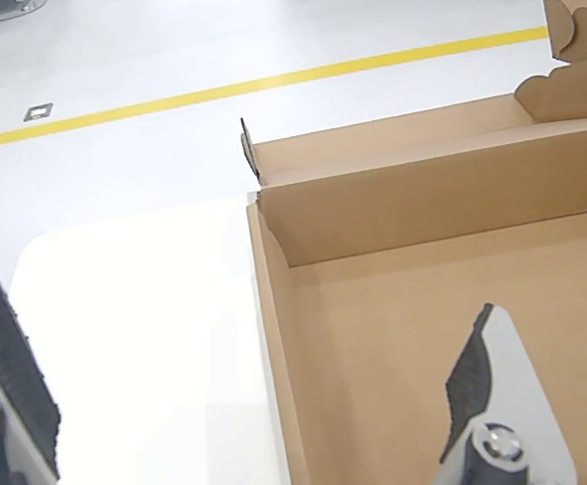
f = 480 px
more distant of the spot at (31, 203) / the spot at (447, 91): spot at (447, 91)
front-most of the spot at (136, 140), the spot at (508, 34): spot at (136, 140)
3D dist the spot at (31, 203) to the spot at (73, 89) (meters): 0.74
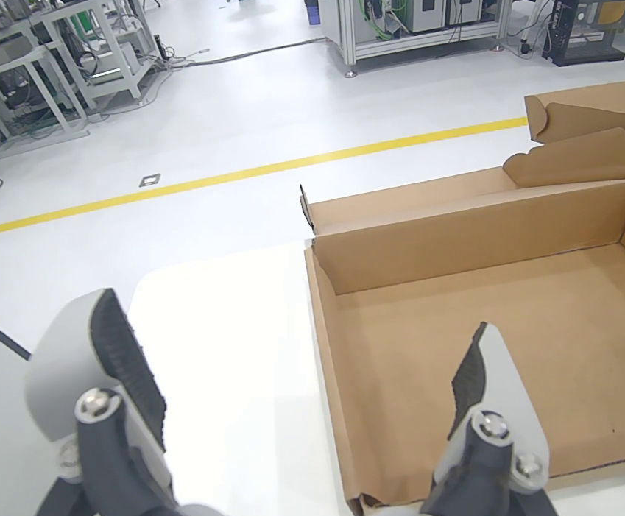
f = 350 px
more distant of the spot at (316, 10) / the spot at (163, 228): spot at (316, 10)
front-most of the spot at (485, 467), the spot at (163, 324): spot at (485, 467)
3D dist the spot at (485, 467) to the spot at (163, 324) (meters): 0.35
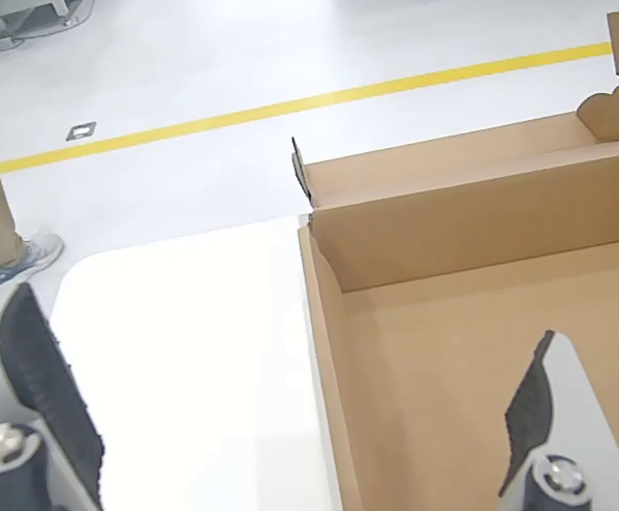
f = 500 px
more distant of the spot at (76, 241) / the spot at (167, 269): spot at (76, 241)
front-most of the spot at (350, 63), the spot at (583, 320): spot at (583, 320)
3D dist the spot at (583, 320) to the spot at (350, 63) (meters): 1.91
